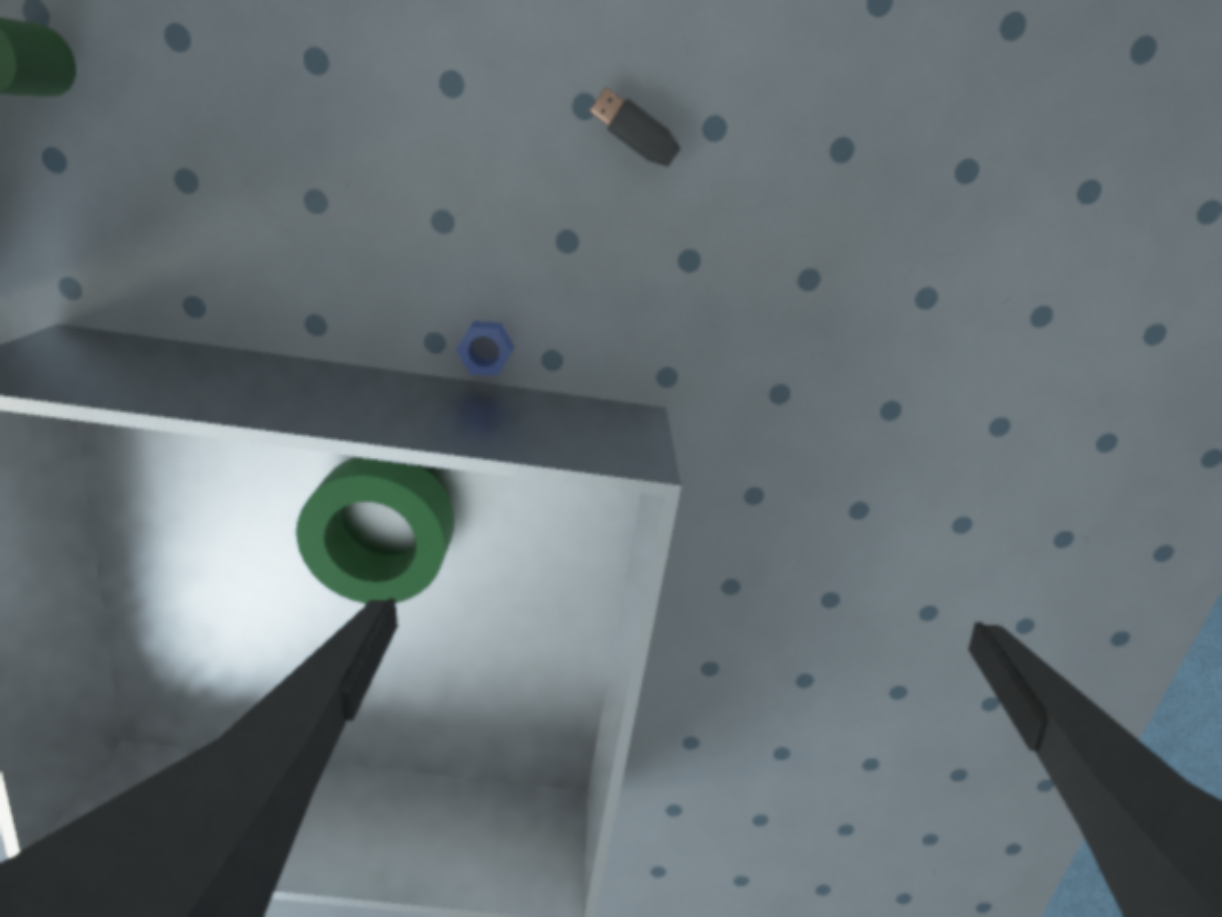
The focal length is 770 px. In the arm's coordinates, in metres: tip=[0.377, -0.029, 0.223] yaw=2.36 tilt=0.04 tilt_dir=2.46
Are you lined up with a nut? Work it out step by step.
Nut: at (474, 360)
Where the gripper would land: (646, 372)
Offset right in the picture ≈ -0.059 m
Offset up in the picture ≈ 0.005 m
Picture right, in the arm's axes = (cos(yaw), sin(yaw)) = (cos(2.36), sin(2.36)) = (-0.710, 0.704)
Picture up, in the arm's axes = (-sin(yaw), cos(yaw)) = (-0.704, -0.710)
Move = offset right · picture right + offset up · picture up = -0.059 · (-0.710, 0.704) + 0.005 · (-0.704, -0.710) = (0.038, -0.045) m
Goal = tip + move = (0.377, -0.029) + (0.038, -0.045) = (0.415, -0.074) m
Length of the move = √(0.038² + (-0.045)²) = 0.059 m
Lined up (within 0.02 m)? 0.059 ≥ 0.02, so no
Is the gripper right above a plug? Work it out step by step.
Plug: at (636, 128)
Where the gripper would land: (646, 372)
Offset right in the picture ≈ -0.007 m
Offset up in the picture ≈ 0.078 m
Picture right, in the arm's axes = (cos(yaw), sin(yaw)) = (cos(2.36), sin(2.36)) = (-0.710, 0.704)
Picture up, in the arm's axes = (-sin(yaw), cos(yaw)) = (-0.704, -0.710)
Move = offset right · picture right + offset up · picture up = -0.007 · (-0.710, 0.704) + 0.078 · (-0.704, -0.710) = (-0.050, -0.060) m
Goal = tip + move = (0.377, -0.029) + (-0.050, -0.060) = (0.327, -0.089) m
Length of the move = √((-0.050)² + (-0.060)²) = 0.078 m
Lined up (within 0.02 m)? 0.078 ≥ 0.02, so no
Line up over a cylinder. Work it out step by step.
Cylinder: at (33, 60)
Where the gripper would land: (646, 372)
Offset right in the picture ≈ -0.174 m
Offset up in the picture ≈ 0.091 m
Picture right, in the arm's axes = (cos(yaw), sin(yaw)) = (cos(2.36), sin(2.36)) = (-0.710, 0.704)
Picture up, in the arm's axes = (-sin(yaw), cos(yaw)) = (-0.704, -0.710)
Move = offset right · picture right + offset up · picture up = -0.174 · (-0.710, 0.704) + 0.091 · (-0.704, -0.710) = (0.059, -0.187) m
Goal = tip + move = (0.377, -0.029) + (0.059, -0.187) = (0.436, -0.216) m
Length of the move = √(0.059² + (-0.187)²) = 0.196 m
Already lined up (within 0.02 m)? 0.196 ≥ 0.02, so no
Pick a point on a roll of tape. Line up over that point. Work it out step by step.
Roll of tape: at (363, 564)
Where the gripper would land: (646, 372)
Offset right in the picture ≈ -0.101 m
Offset up in the picture ≈ -0.071 m
Picture right, in the arm's axes = (cos(yaw), sin(yaw)) = (cos(2.36), sin(2.36)) = (-0.710, 0.704)
Picture up, in the arm's axes = (-sin(yaw), cos(yaw)) = (-0.704, -0.710)
Move = offset right · picture right + offset up · picture up = -0.101 · (-0.710, 0.704) + (-0.071) · (-0.704, -0.710) = (0.122, -0.021) m
Goal = tip + move = (0.377, -0.029) + (0.122, -0.021) = (0.499, -0.050) m
Length of the move = √(0.122² + (-0.021)²) = 0.124 m
Already lined up (within 0.02 m)? 0.124 ≥ 0.02, so no
